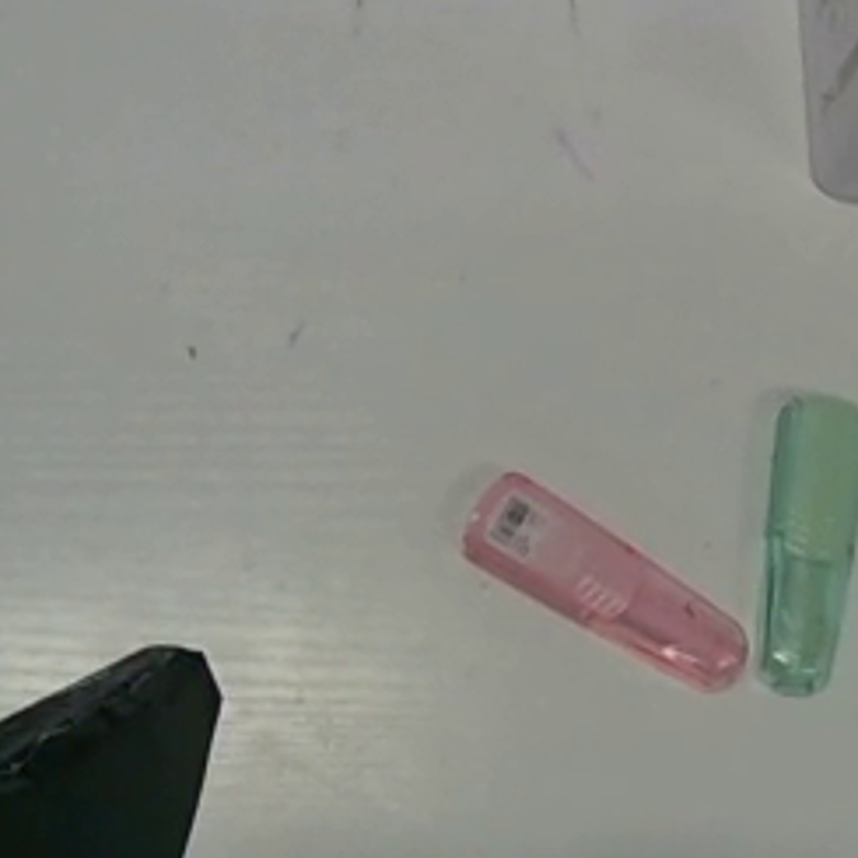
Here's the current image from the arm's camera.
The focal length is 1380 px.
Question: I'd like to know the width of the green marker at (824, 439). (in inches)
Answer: 1.0 inches

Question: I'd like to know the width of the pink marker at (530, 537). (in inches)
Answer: 1.0 inches

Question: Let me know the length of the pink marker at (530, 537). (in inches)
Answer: 3.3 inches

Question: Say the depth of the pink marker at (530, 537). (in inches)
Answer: 14.6 inches

